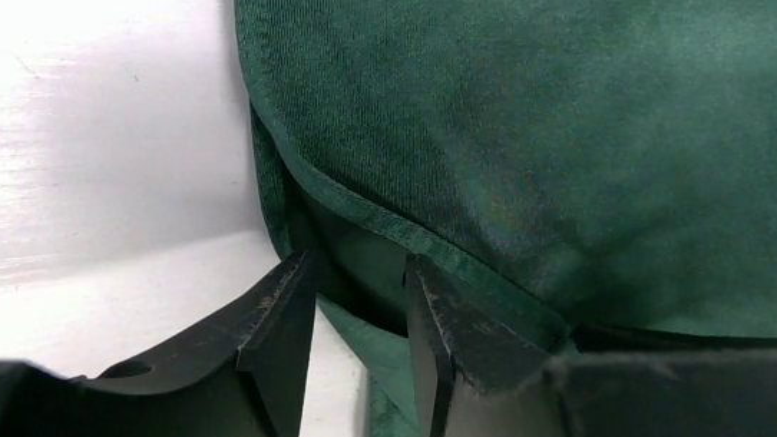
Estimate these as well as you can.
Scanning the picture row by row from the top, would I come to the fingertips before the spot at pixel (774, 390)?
Yes.
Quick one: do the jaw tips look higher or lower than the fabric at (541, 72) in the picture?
In the picture, the jaw tips appear lower than the fabric at (541, 72).
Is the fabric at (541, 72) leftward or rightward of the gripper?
right
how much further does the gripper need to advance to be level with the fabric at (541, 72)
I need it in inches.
Still 2.2 inches.
